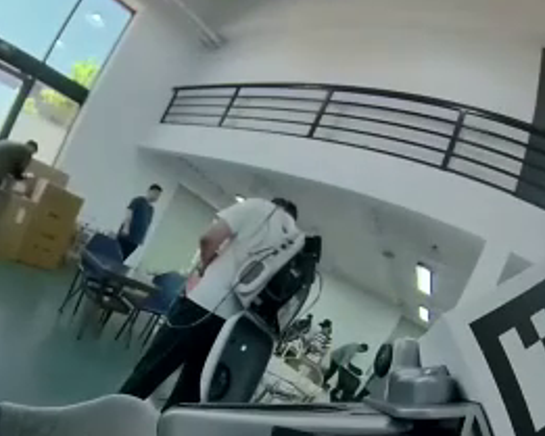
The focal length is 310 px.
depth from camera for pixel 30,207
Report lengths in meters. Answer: about 3.06 m
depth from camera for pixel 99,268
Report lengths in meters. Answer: about 2.31 m
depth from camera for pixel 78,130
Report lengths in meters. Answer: about 4.64 m
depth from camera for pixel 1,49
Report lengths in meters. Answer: about 3.66 m
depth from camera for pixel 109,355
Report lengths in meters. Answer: about 2.19 m
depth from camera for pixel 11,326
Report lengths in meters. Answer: about 1.67 m
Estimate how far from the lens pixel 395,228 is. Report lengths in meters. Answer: about 4.02 m
